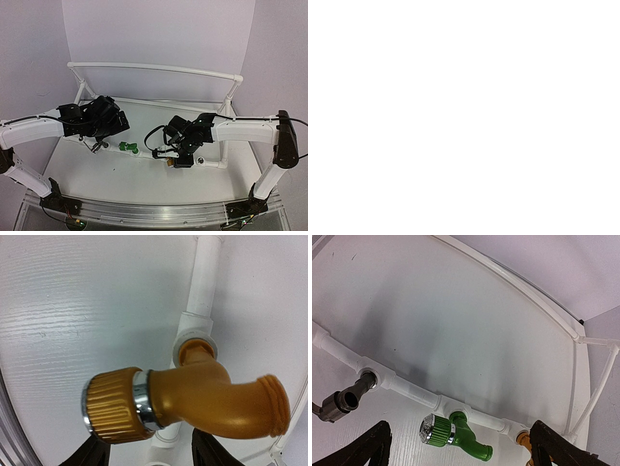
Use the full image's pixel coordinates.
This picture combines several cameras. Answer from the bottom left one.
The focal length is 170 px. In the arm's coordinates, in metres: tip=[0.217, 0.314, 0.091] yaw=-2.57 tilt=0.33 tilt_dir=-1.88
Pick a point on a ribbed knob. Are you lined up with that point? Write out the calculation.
Ribbed knob: pixel (113, 406)
Where the gripper would land: (130, 376)
Offset right in the image ≈ -0.022 m
Offset up in the image ≈ 0.037 m, ignoring height (the point only appears below the landing spot because of the viewpoint)
Image right, in the arm's axes = (cos(yaw), sin(yaw)) = (cos(-2.57), sin(-2.57)) = (-0.841, -0.541)
Image up, in the arm's axes = (-sin(yaw), cos(yaw)) = (0.541, -0.841)
Move = offset right × image right + offset up × image up = -0.022 × (-0.841, -0.541) + 0.037 × (0.541, -0.841) = (0.039, -0.019) m
New position = tip + move = (0.217, 0.314) + (0.039, -0.019) = (0.256, 0.295) m
Distance to move = √(0.039² + (-0.019)²) = 0.043 m
Lined up (within 0.02 m)? 0.043 ≥ 0.02, so no
